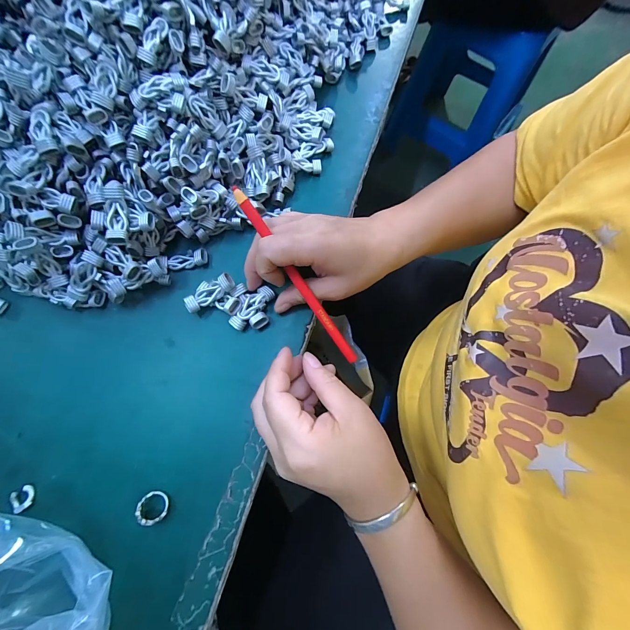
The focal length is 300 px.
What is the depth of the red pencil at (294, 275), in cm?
24.5
